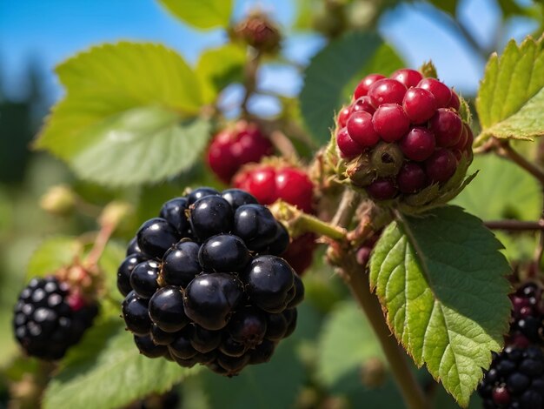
The true width of the green leaf at (126, 114) is 3 cm.
The breadth of the ripe black blackberry at (209, 283) is about 2 cm.
Looking at the plant stem at (305, 222) and the green leaf at (126, 114), the camera sits closer to the plant stem.
